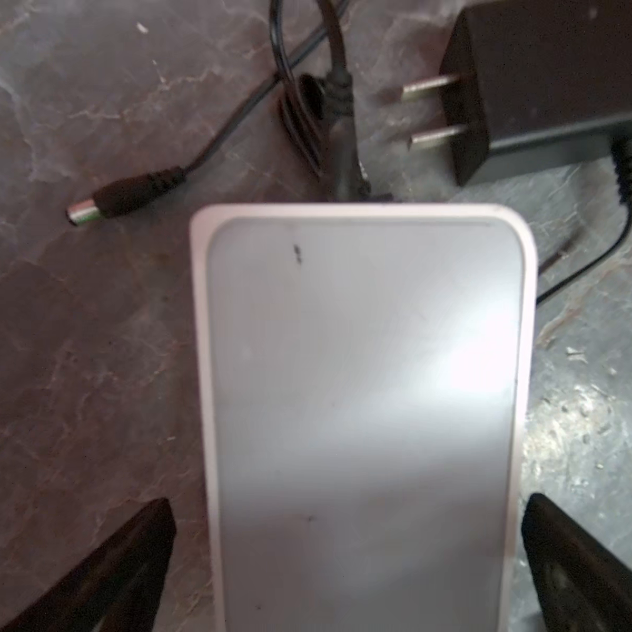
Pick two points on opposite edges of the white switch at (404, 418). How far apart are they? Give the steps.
Physical size ≈ 7.0 cm
Edge pixels: (201, 418), (523, 418)
Size in pixels = 523 - 201 = 322 px
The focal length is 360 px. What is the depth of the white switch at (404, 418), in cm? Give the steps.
Depth = focal length * physical size / size in pixels = 360 * 7.0 / 322 = 7.8 cm
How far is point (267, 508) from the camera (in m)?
0.081
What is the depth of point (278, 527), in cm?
8.1
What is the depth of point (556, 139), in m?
0.087
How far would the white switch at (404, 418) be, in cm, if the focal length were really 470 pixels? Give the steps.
Depth = focal length * physical size / size in pixels = 470 * 7.0 / 322 = 10.2 cm
